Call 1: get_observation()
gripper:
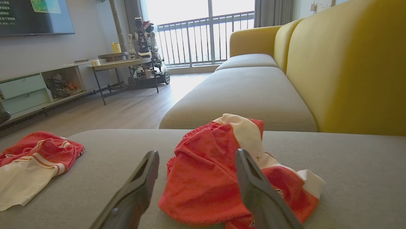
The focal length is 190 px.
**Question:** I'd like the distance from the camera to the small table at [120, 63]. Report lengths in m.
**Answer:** 2.28 m

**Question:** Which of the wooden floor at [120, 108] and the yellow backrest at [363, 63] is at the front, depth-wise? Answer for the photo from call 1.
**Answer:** The yellow backrest

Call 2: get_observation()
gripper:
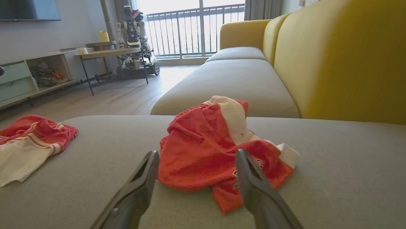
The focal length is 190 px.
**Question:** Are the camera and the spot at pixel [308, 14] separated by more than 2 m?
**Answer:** No

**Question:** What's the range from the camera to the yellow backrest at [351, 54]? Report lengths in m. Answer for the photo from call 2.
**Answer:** 0.54 m

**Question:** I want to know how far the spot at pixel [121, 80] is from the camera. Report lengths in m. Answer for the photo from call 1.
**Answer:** 3.27 m

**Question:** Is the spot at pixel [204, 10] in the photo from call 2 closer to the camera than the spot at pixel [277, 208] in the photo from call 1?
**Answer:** No

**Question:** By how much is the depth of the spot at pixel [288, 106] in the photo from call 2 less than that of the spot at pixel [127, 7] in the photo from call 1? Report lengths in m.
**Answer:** 3.25 m

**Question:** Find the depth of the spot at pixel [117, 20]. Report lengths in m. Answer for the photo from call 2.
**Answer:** 3.75 m

